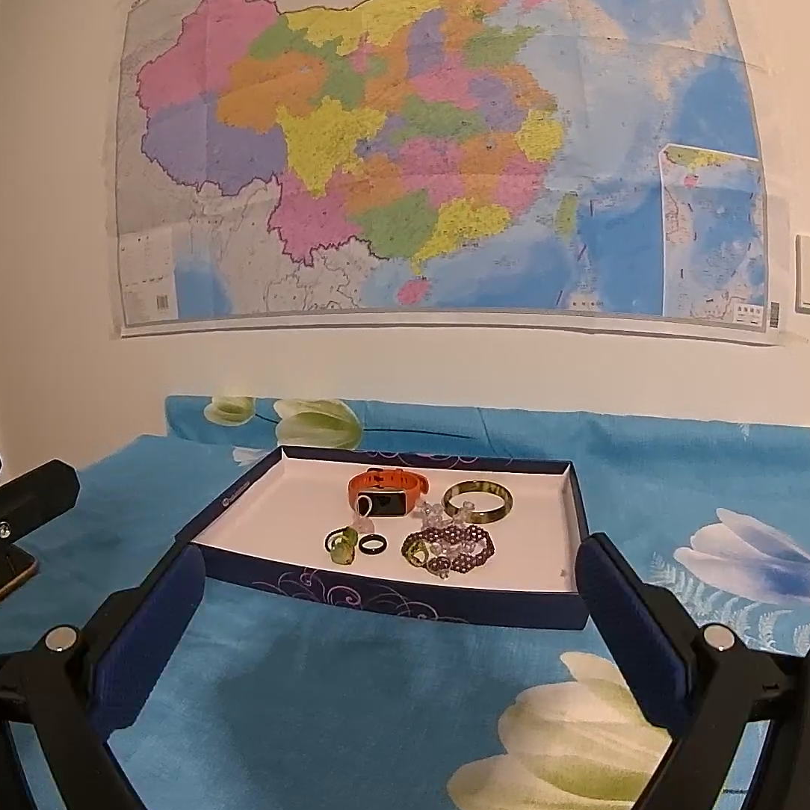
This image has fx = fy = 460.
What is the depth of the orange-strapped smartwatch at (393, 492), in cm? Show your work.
Physical span ≈ 7.0 cm
Opposite edges: (348, 492), (427, 492)
Span in the image = 427 - 348 = 79 px
Depth = focal length * physical span / span in the image = 460 * 7.0 / 79 = 40.8 cm
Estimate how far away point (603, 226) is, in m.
0.41
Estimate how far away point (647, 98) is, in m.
0.34
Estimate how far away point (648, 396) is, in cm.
45.0
